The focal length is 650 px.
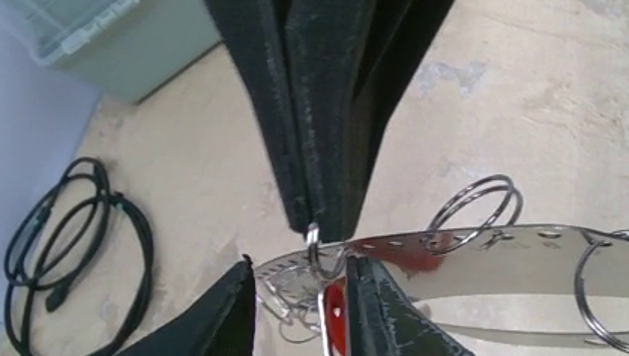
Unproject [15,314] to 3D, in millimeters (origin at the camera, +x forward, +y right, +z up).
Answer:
(640, -289, -132)

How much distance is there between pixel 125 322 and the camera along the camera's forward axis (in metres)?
0.542

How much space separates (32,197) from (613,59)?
601 mm

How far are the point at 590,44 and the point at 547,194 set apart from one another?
116 mm

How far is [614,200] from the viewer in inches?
14.80

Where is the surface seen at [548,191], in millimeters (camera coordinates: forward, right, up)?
(401, 148, -8)

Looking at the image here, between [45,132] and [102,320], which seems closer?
[102,320]

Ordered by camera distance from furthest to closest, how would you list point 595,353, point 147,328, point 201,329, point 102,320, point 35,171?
point 35,171 → point 102,320 → point 147,328 → point 595,353 → point 201,329

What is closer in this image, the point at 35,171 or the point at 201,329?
the point at 201,329

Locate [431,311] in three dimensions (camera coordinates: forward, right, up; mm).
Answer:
(405, 74, -84)

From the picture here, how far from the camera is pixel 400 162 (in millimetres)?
475

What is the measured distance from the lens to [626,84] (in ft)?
1.328

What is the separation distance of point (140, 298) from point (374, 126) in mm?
445

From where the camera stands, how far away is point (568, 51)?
44.1cm

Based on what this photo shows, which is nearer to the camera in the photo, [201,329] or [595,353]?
[201,329]

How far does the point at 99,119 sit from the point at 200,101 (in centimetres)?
15.4

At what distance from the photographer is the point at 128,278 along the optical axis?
1.897 feet

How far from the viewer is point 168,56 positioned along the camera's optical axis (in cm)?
65.5

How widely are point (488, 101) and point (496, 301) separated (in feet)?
0.489

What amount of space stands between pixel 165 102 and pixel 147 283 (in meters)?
0.209

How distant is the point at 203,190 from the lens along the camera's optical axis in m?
0.579

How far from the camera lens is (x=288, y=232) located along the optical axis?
50.3 cm

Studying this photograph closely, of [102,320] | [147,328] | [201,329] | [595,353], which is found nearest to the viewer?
[201,329]
